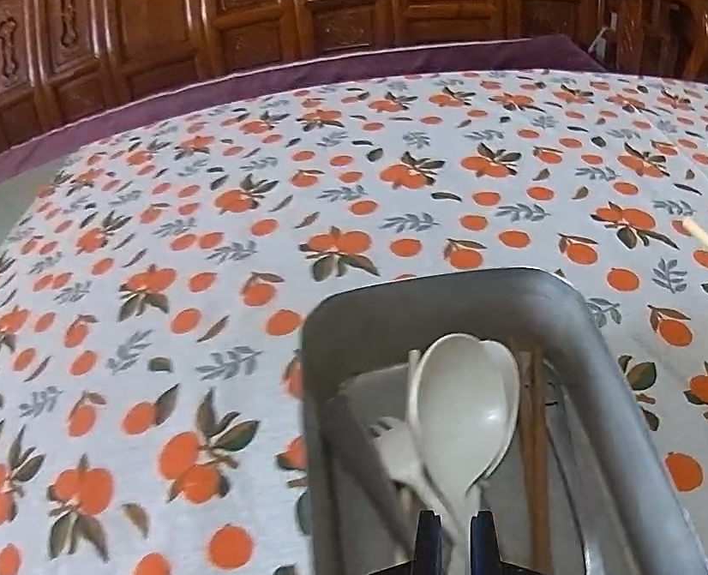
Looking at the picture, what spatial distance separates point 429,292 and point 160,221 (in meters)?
0.289

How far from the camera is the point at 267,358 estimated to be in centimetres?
28.8

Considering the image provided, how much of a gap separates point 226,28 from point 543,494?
128.3 centimetres

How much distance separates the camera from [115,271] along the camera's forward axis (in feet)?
1.277

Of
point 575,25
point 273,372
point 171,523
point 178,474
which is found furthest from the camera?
point 575,25

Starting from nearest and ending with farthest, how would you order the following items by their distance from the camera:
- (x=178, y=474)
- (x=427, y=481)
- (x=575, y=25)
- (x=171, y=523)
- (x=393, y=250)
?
1. (x=427, y=481)
2. (x=171, y=523)
3. (x=178, y=474)
4. (x=393, y=250)
5. (x=575, y=25)

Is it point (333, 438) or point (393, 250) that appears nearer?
point (333, 438)

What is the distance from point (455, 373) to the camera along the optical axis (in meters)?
0.211

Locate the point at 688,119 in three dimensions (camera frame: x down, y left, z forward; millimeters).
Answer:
(-214, -363, 495)

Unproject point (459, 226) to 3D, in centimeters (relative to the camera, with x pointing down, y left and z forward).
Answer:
(-4.3, -7.1, 35.8)

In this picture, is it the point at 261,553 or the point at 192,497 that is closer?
the point at 261,553

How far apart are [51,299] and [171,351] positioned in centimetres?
16.1

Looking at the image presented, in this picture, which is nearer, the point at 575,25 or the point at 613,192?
the point at 613,192

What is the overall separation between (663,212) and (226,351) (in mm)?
324

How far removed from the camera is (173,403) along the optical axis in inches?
10.81

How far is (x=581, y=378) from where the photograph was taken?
22.2 cm

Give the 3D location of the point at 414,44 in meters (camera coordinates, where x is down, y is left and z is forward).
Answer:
(-0.595, -0.118, 1.184)

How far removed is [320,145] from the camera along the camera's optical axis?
49.4 cm

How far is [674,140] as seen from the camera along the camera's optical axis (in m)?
0.451

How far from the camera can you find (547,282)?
8.95 inches

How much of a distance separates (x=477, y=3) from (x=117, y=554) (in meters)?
1.281

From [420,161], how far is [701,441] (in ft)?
1.028

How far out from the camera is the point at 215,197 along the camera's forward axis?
17.56 inches
